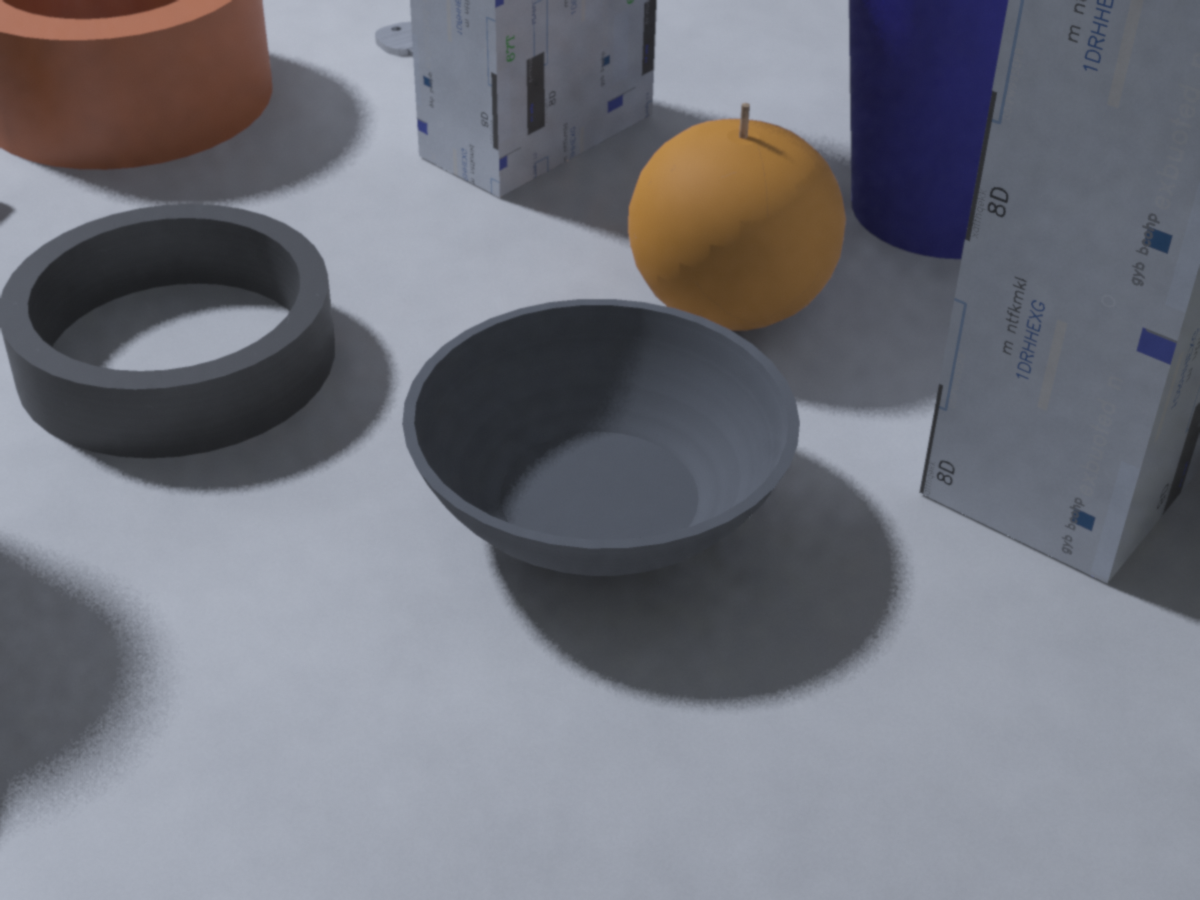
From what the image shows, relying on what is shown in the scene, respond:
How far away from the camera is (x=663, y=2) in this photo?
69.0cm

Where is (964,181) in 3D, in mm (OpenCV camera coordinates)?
(112, -83, 528)

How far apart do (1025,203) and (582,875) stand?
0.594ft

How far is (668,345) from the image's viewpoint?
0.472 metres

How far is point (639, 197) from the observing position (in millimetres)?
497

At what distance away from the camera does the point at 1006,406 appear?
0.428 meters

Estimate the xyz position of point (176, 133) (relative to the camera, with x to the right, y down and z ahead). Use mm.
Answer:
(-144, -108, 584)

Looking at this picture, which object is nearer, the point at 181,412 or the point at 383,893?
the point at 383,893

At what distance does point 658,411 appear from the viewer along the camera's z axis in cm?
47.3

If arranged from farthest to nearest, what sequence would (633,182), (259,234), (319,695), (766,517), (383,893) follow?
(633,182), (259,234), (766,517), (319,695), (383,893)

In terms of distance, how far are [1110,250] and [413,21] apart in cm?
26.5

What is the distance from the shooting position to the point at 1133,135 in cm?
36.8

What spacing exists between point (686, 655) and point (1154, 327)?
0.133 meters

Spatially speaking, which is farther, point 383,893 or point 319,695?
point 319,695

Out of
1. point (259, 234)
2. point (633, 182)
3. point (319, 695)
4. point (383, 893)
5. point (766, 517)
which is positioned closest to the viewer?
point (383, 893)

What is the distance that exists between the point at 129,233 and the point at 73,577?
0.420 ft

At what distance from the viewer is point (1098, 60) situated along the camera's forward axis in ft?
1.196

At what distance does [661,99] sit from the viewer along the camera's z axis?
62.8 cm

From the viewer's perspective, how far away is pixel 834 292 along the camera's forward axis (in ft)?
1.755

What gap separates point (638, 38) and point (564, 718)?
0.922 feet

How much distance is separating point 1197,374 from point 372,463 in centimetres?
21.5

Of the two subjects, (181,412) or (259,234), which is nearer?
(181,412)

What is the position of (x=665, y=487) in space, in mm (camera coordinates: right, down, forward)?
(17, 10, 457)
